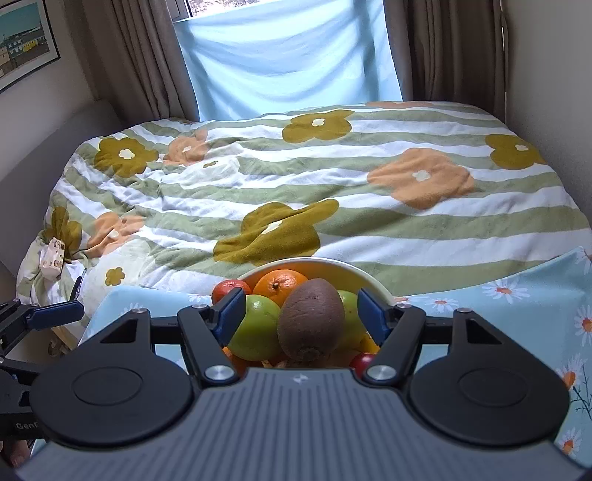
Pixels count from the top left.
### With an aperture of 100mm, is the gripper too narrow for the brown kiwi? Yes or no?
No

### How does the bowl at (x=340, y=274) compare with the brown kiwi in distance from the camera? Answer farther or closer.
farther

